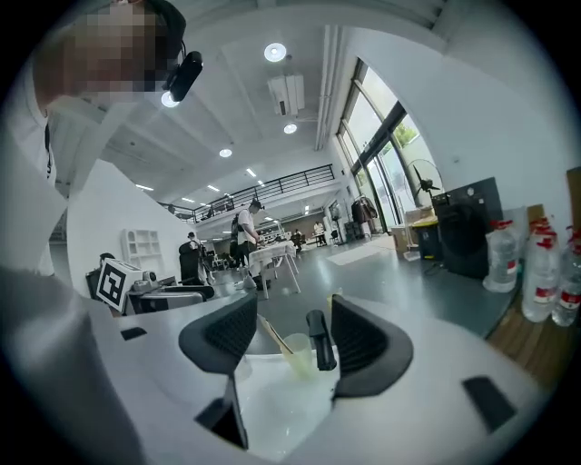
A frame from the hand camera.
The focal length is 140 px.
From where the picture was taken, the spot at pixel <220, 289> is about 294.7 cm away.
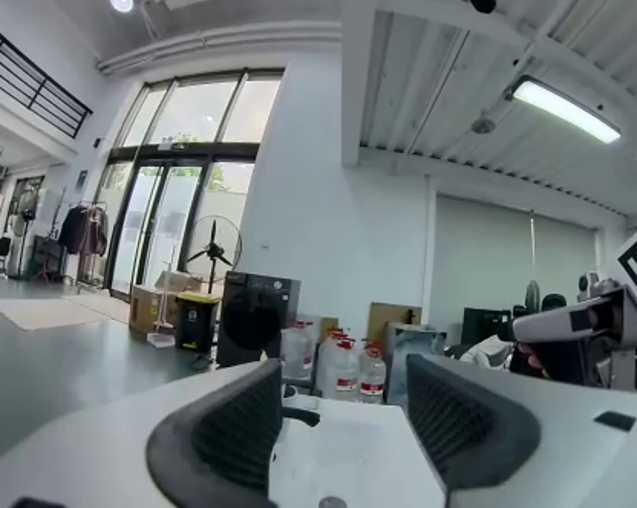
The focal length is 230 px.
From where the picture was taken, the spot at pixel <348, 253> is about 259.4 cm away.
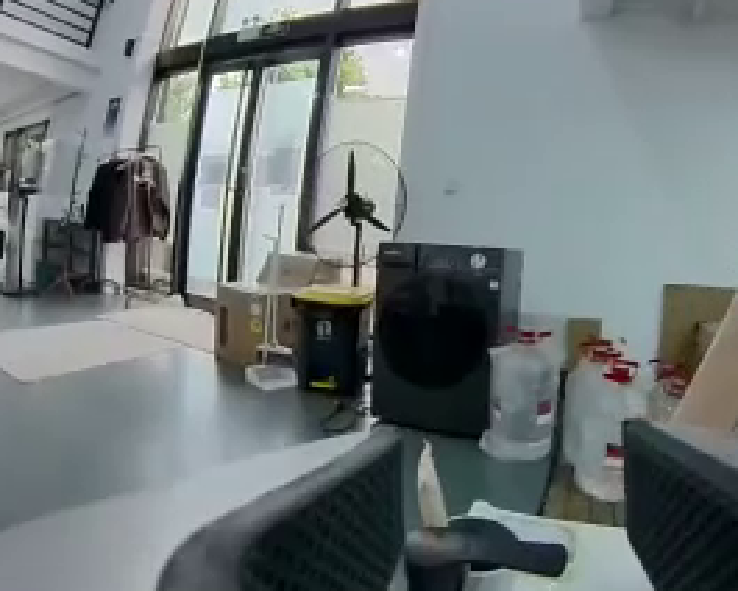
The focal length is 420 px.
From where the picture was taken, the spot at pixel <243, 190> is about 366.5 cm away.
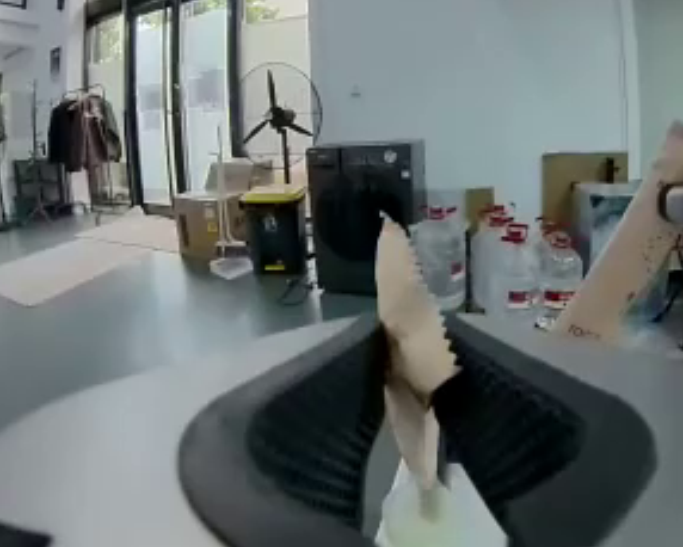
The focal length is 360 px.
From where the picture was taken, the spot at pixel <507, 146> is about 210.0 cm away.
